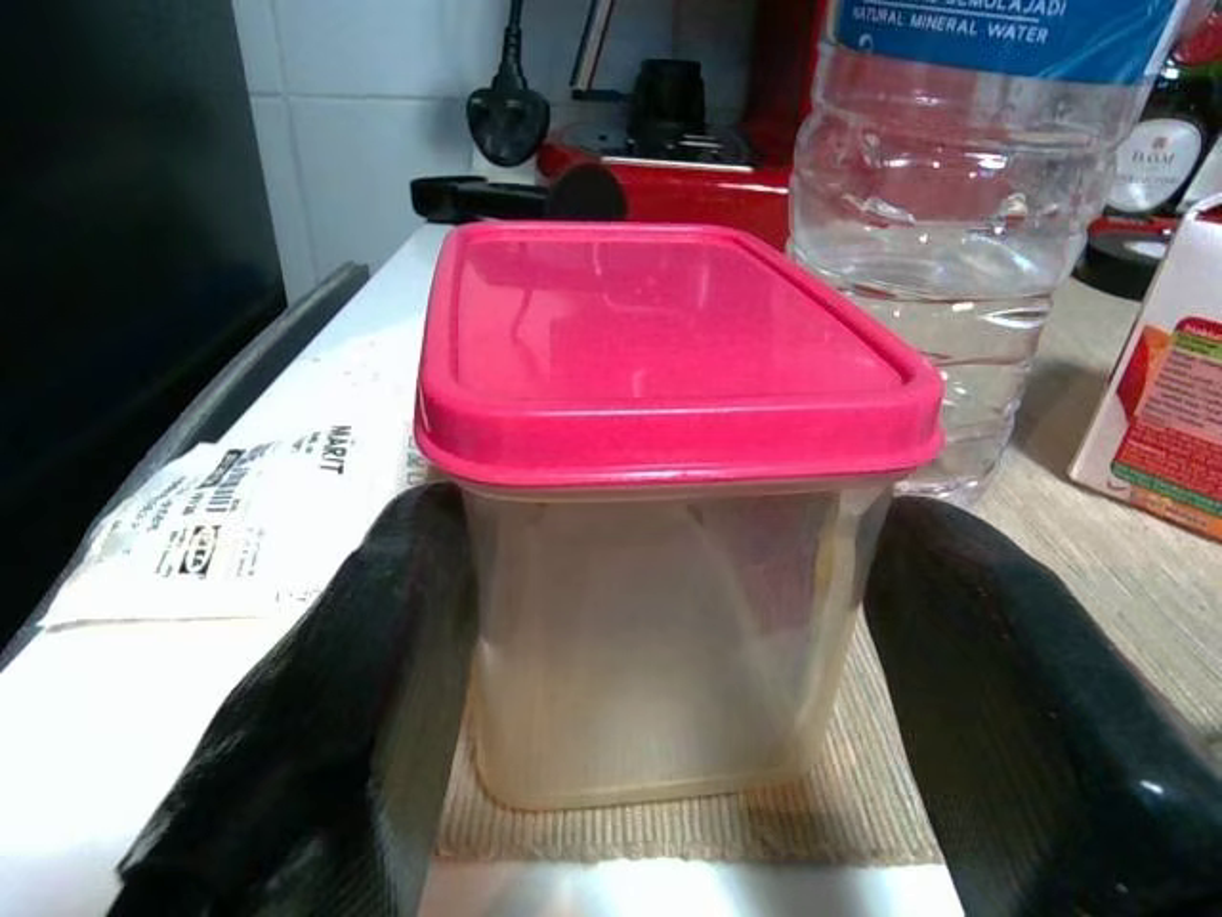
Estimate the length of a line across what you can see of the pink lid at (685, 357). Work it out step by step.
Real size ≈ 6.3 cm
Edges: (422, 353), (924, 361)
Apparent size = √((924 - 422)² + (361 - 353)²) = 502 px
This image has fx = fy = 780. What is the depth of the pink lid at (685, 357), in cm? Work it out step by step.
Distance from the camera = focal length × real size / apparent size = 780 × 6.3 / 502 = 9.8 cm
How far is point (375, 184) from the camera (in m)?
0.57
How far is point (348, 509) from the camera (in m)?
0.18
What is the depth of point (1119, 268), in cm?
36.9
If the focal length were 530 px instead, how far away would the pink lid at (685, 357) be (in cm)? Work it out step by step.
Distance from the camera = focal length × real size / apparent size = 530 × 6.3 / 502 = 6.7 cm
